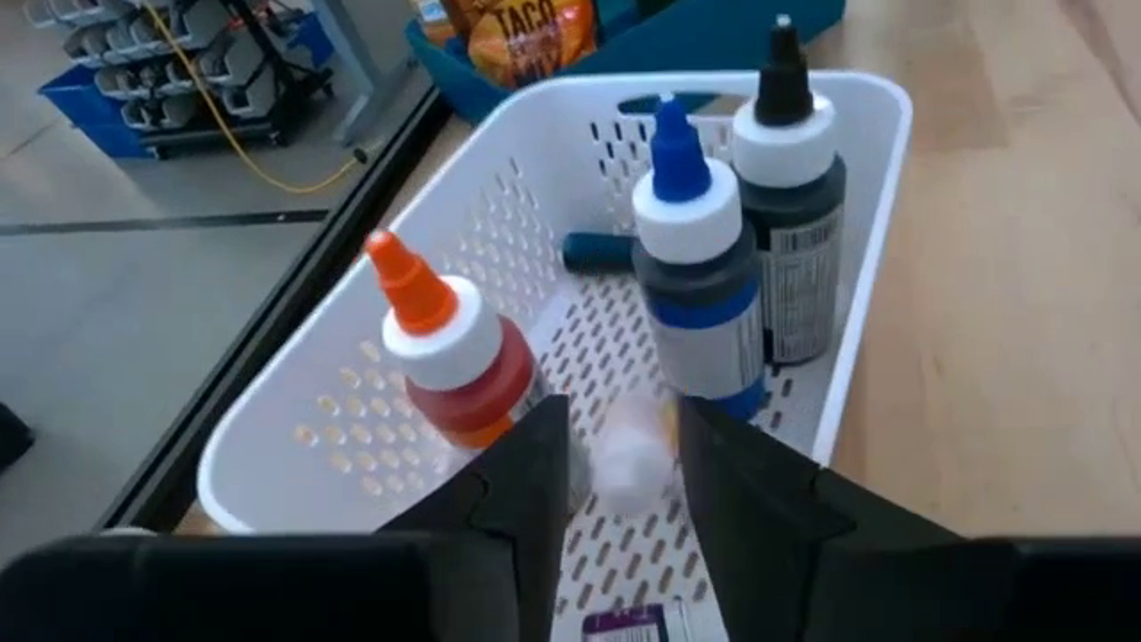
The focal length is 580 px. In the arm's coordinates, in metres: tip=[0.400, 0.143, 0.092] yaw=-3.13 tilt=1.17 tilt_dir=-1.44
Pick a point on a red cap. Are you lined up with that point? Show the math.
Red cap: at (421, 296)
Spot straight below the gripper: (695, 601)
Offset right in the picture ~ -0.043 m
Offset up in the picture ~ 0.034 m
Picture right, in the arm's axes = (cos(yaw), sin(yaw)) = (cos(-3.13), sin(-3.13)) = (-1.000, -0.012)
Picture up, in the arm's axes = (-sin(yaw), cos(yaw)) = (0.012, -1.000)
Move = offset right * picture right + offset up * picture up = -0.043 * (-1.000, -0.012) + 0.034 * (0.012, -1.000) = (0.043, -0.033) m
New position = tip + move = (0.400, 0.143) + (0.043, -0.033) = (0.443, 0.110) m
Length of the move = sqrt(0.043**2 + (-0.033)**2) = 0.054 m
Lined up (within 0.02 m)? 0.054 >= 0.02, so no
